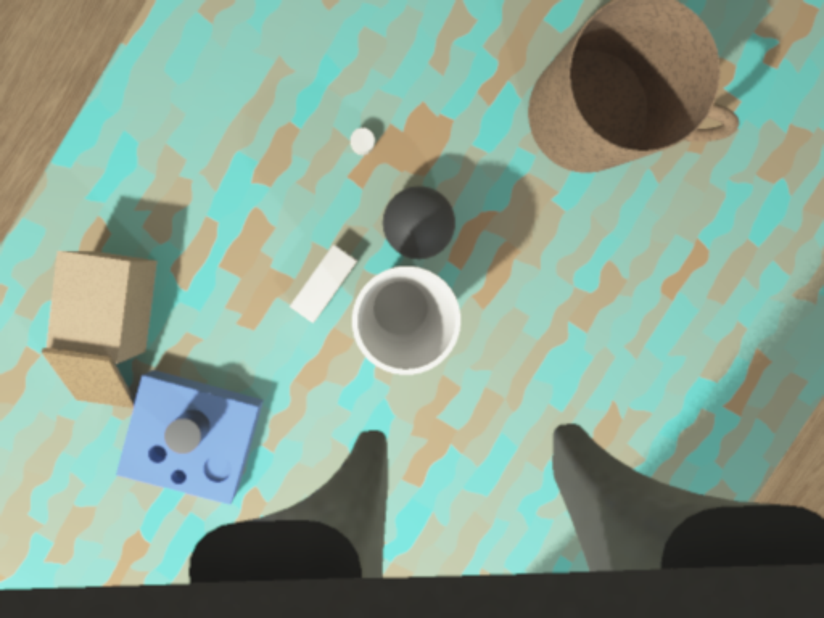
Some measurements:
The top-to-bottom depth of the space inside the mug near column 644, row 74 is 4.4 inches.
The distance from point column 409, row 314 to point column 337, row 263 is 2.9 inches.
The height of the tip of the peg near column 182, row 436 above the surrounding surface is 1.2 inches.
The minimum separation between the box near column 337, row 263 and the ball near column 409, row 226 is 1.1 inches.
